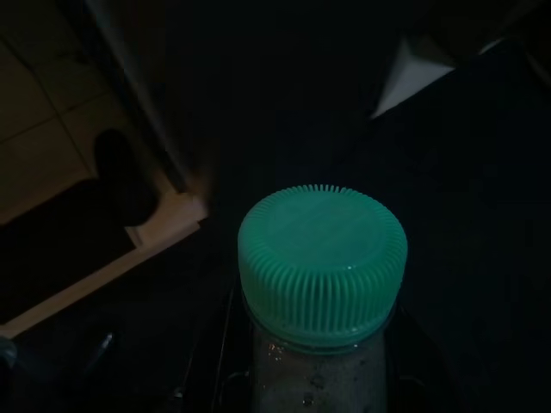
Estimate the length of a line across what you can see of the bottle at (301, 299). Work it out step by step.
True size ≈ 2.9 cm
Edges: (244, 299), (394, 299)
Size in the image = 394 − 244 = 150 px
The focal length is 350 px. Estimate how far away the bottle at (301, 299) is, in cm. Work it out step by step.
Distance = focal length × true size ÷ size in the image = 350 × 2.9 ÷ 150 = 6.8 cm
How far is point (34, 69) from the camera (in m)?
0.649
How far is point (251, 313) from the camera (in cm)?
7.0
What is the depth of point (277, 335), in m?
0.066
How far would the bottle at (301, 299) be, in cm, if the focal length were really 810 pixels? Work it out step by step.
Distance = focal length × true size ÷ size in the image = 810 × 2.9 ÷ 150 = 15.7 cm
